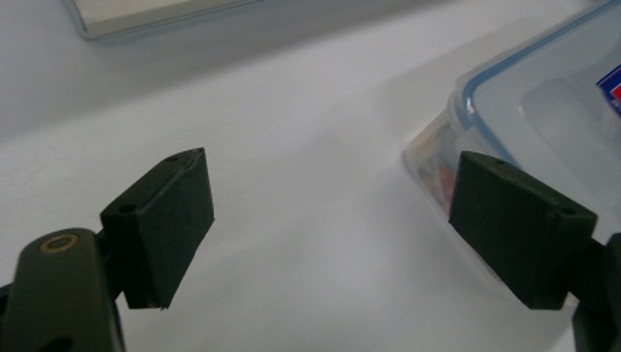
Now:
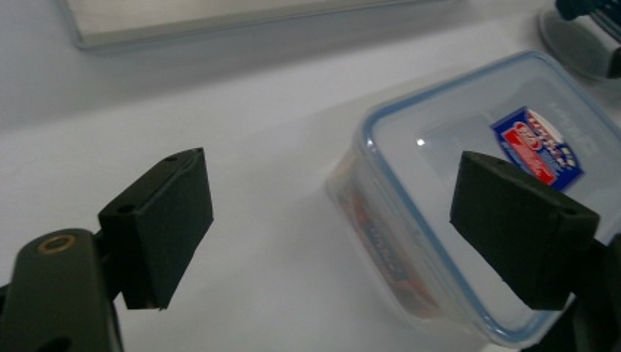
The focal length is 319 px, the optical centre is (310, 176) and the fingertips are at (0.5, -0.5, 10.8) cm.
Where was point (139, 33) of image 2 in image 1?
[147, 16]
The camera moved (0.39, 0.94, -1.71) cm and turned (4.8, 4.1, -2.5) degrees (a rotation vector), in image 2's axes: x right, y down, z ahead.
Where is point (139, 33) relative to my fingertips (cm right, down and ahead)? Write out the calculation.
In image 1: (147, 16)
Lens distortion: small
Corrected for the turn = (147, 16) rotated by (-4.8, -4.1, 2.5) degrees = (131, 35)
Disparity in x = 131 - 139 = -8 px, too small to triangulate
Depth: about 20.9 cm
Right of the camera: about -11.3 cm
Down from the camera: about -9.5 cm
Offset = (right, down, depth) - fingertips = (-11.3, -9.5, 20.9) - (0.5, -0.5, 10.8) = (-11.8, -9.0, 10.1) cm
If I closed now, would that point be between the fingertips? no
